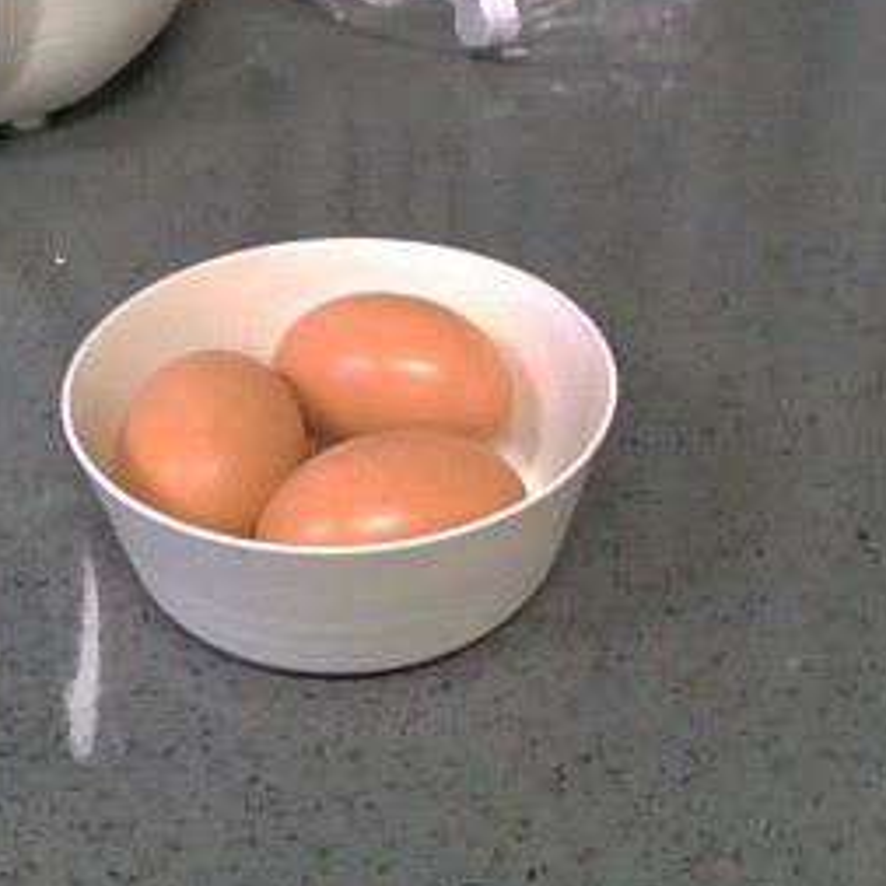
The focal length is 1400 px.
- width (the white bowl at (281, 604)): 109mm
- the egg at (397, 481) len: 50mm
